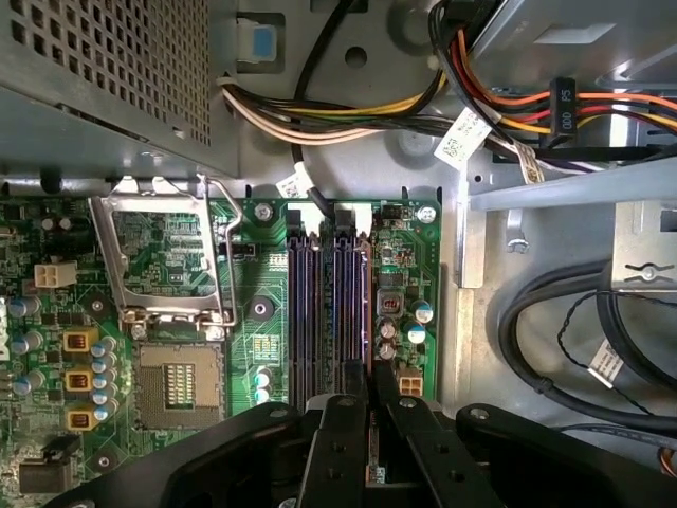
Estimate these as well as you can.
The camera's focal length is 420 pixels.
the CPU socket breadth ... 0.040 m
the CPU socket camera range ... 0.192 m
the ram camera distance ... 0.179 m
